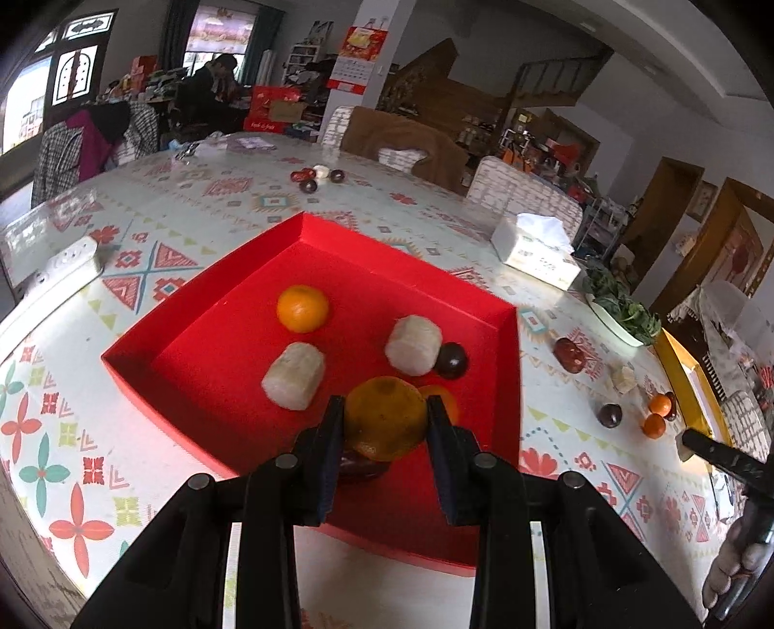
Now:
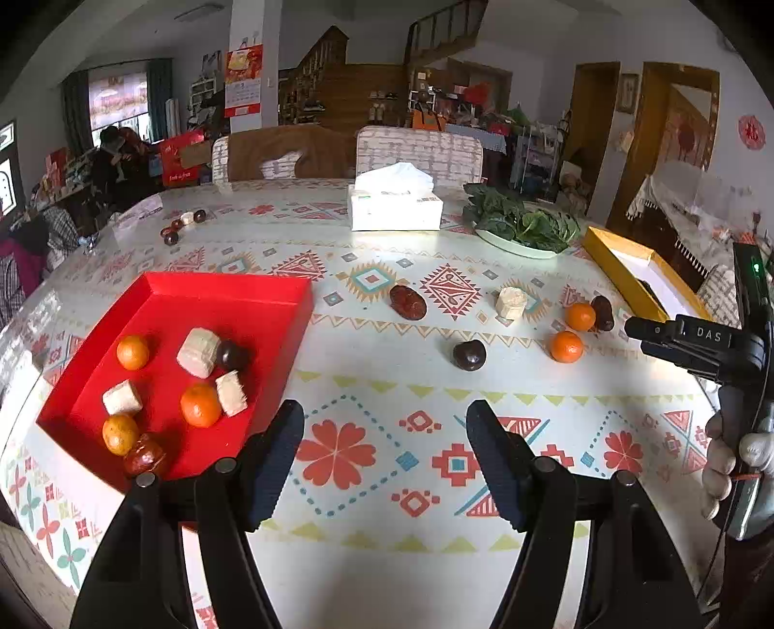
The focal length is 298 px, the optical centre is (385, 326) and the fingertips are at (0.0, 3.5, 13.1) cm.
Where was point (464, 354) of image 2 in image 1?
[610, 414]
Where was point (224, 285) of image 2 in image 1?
[409, 270]
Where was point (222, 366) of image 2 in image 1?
[439, 368]
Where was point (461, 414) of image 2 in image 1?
[605, 461]
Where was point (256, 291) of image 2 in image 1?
[448, 293]
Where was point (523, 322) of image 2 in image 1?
[627, 397]
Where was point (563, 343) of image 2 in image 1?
[657, 423]
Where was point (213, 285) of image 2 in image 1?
[393, 264]
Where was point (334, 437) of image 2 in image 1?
[537, 465]
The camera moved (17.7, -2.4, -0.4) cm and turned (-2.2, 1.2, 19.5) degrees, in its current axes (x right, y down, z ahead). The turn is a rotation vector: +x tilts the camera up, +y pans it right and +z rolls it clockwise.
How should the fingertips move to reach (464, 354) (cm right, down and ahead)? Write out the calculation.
Match in image 1: (610, 414)
Lens distortion: too large to triangulate
Depth ≈ 23.9 cm
Right of the camera ≈ 6.5 cm
Down from the camera ≈ 2.3 cm
From the fingertips = (right, down, depth) − fingertips = (6.5, 2.3, 23.9) − (0.0, 3.5, 13.1) = (6.5, -1.2, 10.8) cm
Between the fingers? no
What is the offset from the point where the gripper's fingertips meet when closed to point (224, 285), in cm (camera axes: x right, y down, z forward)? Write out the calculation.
Match in image 1: (409, 270)
Lens distortion: too large to triangulate
Depth ≈ 28.5 cm
Right of the camera ≈ -17.3 cm
Down from the camera ≈ -4.4 cm
From the fingertips = (right, down, depth) − fingertips = (-17.3, -4.4, 28.5) − (0.0, 3.5, 13.1) = (-17.3, -7.9, 15.4) cm
Between the fingers? no
